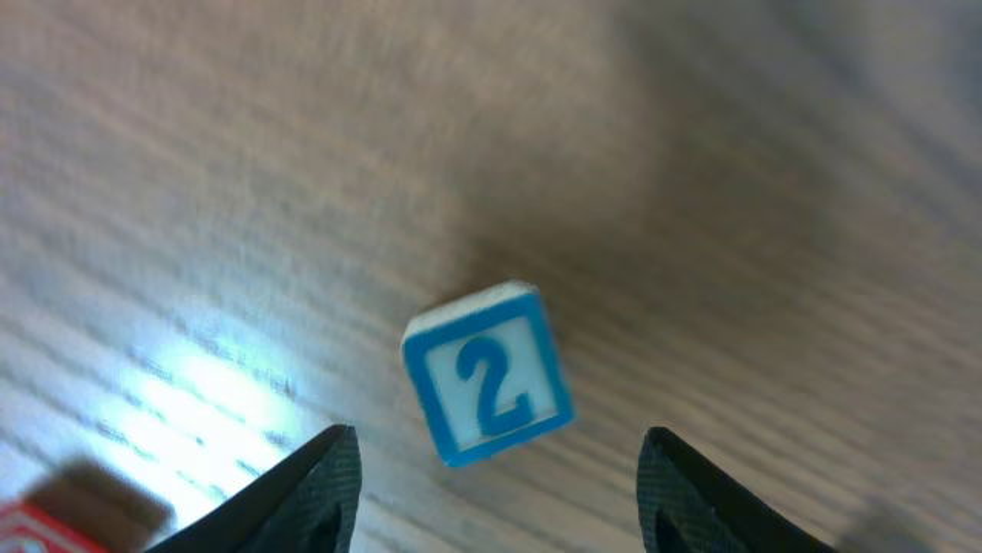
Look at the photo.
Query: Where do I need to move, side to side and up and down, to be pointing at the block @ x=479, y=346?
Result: left by 0.002 m / up by 0.016 m
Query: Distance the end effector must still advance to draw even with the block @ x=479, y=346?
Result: 0.012 m
